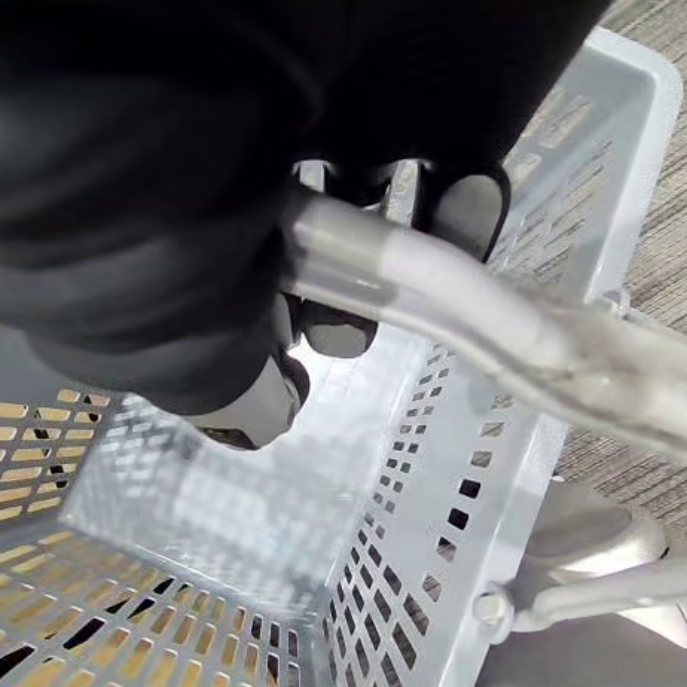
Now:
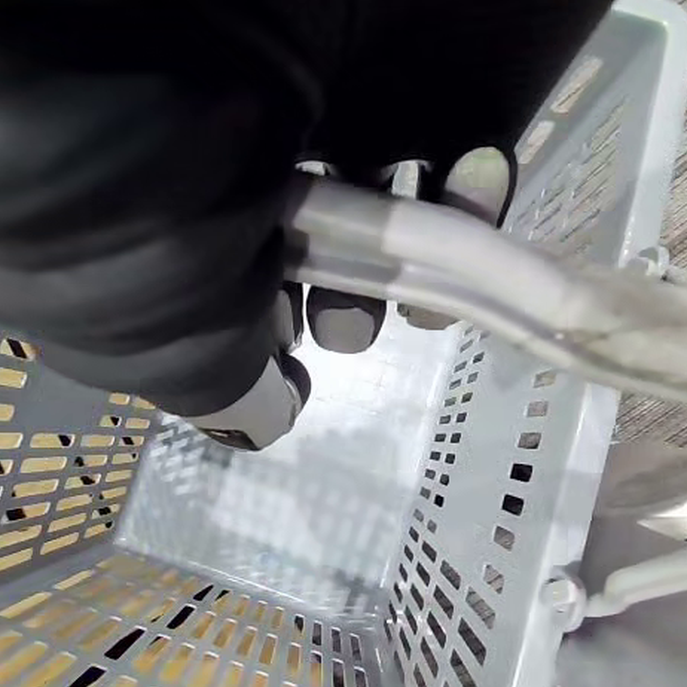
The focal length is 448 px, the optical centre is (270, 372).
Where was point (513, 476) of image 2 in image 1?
[462, 491]
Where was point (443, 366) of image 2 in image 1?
[410, 377]
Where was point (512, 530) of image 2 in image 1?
[454, 542]
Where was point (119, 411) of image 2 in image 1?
[85, 396]
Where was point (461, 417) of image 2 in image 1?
[421, 428]
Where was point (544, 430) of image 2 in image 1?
[496, 450]
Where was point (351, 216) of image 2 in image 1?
moved
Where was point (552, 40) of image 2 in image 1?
on the gripper
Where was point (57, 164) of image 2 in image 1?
on the gripper
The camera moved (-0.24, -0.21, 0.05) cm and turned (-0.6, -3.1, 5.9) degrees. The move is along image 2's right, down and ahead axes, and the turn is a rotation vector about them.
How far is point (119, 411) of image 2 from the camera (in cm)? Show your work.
Match in image 1: (85, 396)
Lens distortion: small
With the camera's turn undone = (85, 396) rotated by (0.6, 3.1, -5.9) degrees = (116, 408)
Disparity in x = 116 - 119 = -3 px, too small to triangulate
Estimated depth ~ 32.2 cm
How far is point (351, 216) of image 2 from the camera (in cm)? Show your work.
Match in image 1: it moved, so can't triangulate
Estimated depth ~ 6.6 cm
